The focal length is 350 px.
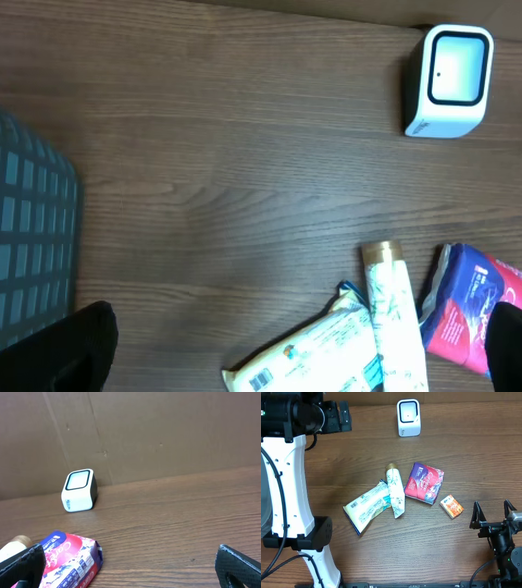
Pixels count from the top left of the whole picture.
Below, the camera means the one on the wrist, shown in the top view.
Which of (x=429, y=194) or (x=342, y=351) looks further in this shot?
(x=429, y=194)

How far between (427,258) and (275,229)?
0.671 feet

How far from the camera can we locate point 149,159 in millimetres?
464

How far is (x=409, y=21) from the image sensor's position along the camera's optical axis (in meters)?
0.479

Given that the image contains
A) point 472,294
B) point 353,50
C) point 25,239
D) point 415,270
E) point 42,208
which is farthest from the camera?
point 353,50

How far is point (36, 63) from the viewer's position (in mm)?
480

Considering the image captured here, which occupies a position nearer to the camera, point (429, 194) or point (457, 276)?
point (457, 276)

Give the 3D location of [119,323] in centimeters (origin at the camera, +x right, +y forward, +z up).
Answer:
(-16.8, 43.7, -15.1)

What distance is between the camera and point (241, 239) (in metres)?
0.451

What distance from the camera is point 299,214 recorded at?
45.6 cm

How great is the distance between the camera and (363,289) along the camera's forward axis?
0.442 m

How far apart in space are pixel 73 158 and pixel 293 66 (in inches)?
12.12

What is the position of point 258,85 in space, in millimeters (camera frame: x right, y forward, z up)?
(-3, 479, 149)

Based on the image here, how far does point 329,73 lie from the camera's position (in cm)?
48.2

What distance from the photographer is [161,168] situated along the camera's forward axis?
18.22 inches

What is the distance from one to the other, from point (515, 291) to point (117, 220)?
19.20 inches

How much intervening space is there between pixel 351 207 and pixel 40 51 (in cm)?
45.1
